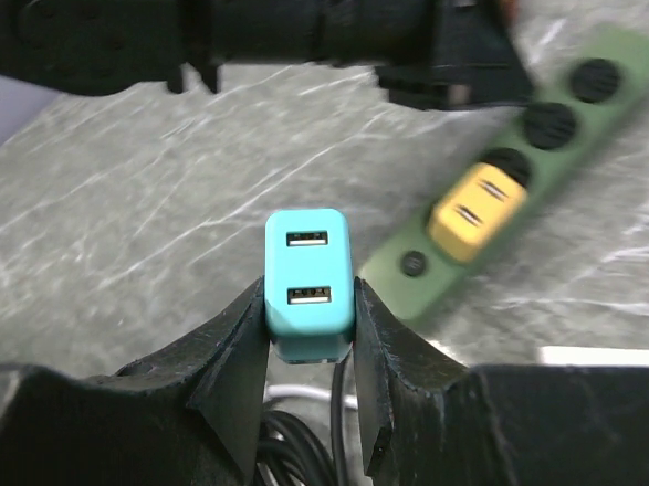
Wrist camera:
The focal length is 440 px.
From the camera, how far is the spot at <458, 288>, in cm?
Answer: That's 27.0 cm.
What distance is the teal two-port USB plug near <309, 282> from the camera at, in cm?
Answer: 12.5 cm from the camera.
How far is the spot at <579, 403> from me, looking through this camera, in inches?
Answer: Its depth is about 1.3 in.
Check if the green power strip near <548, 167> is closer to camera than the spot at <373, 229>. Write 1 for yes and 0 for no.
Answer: 1
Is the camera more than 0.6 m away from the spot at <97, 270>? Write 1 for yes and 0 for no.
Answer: 0
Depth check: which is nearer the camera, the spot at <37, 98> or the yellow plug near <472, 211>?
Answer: the yellow plug near <472, 211>
